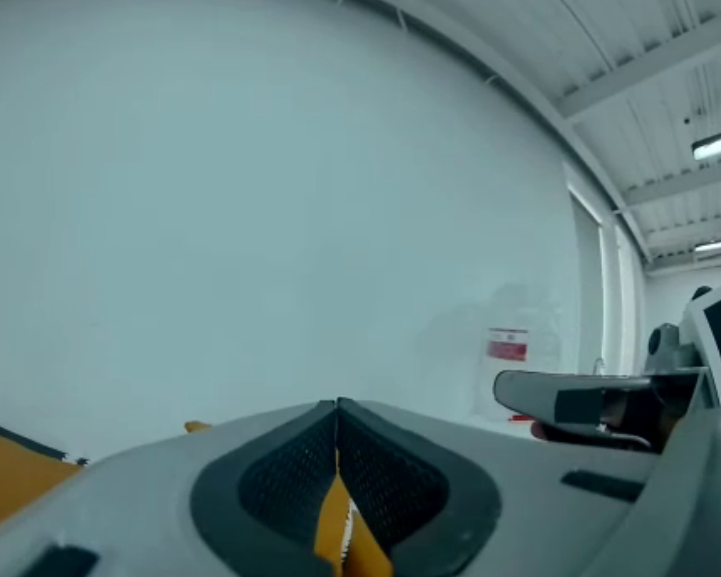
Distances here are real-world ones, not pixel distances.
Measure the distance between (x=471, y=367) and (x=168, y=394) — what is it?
988mm

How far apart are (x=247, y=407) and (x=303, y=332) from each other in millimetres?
247

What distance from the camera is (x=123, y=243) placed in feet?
1.540

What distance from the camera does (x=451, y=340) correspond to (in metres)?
0.894

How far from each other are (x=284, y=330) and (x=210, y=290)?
0.218 meters

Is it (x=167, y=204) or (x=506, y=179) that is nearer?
(x=167, y=204)

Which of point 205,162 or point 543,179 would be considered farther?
point 543,179

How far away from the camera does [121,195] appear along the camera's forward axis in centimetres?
46.7

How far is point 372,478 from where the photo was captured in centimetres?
8.4

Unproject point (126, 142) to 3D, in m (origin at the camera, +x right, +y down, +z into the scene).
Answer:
(-0.641, -0.410, 0.468)

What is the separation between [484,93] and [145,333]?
6.456ft

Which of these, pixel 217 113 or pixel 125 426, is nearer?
pixel 125 426

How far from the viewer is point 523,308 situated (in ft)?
2.544

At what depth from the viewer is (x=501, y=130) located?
4.084 ft

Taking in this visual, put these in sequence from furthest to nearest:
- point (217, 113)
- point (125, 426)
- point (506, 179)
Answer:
point (506, 179)
point (217, 113)
point (125, 426)

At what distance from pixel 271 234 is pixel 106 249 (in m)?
0.441

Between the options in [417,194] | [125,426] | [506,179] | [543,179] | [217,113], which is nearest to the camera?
[125,426]

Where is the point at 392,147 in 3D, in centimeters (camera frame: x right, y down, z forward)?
(12.7, -51.6, 86.1)

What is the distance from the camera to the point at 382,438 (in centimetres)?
8.2

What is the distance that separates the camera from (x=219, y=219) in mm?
586

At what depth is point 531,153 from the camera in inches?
54.35

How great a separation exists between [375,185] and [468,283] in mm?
504

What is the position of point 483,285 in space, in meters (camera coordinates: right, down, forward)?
(0.496, -0.011, 0.999)
